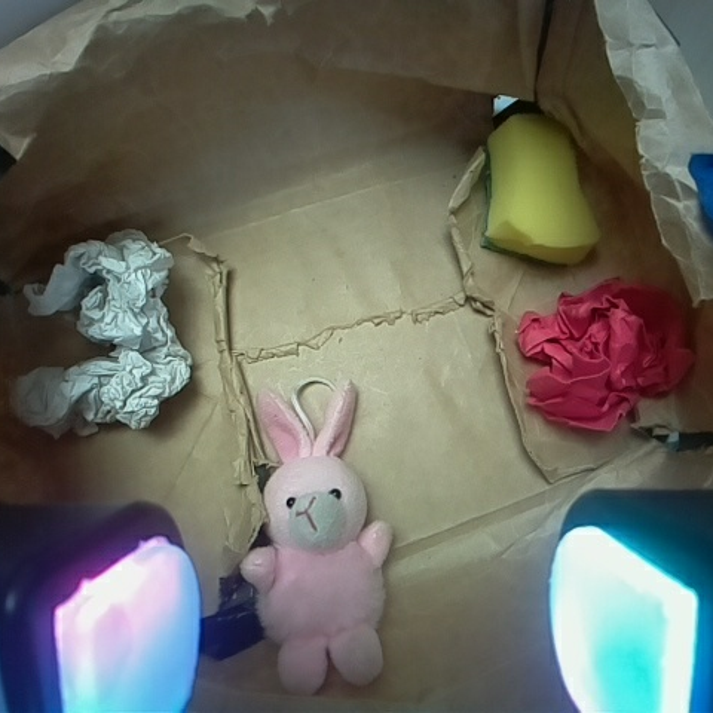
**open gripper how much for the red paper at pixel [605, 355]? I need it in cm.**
5.5 cm.

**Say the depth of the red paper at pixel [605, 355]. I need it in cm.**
17.4 cm.

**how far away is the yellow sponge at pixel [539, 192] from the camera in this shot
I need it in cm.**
19.2 cm.

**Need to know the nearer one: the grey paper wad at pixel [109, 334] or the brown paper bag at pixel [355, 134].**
The grey paper wad.

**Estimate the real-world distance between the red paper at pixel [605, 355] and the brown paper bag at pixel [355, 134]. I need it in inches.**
5.6 in.

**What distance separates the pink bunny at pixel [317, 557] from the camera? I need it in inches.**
6.5 in.

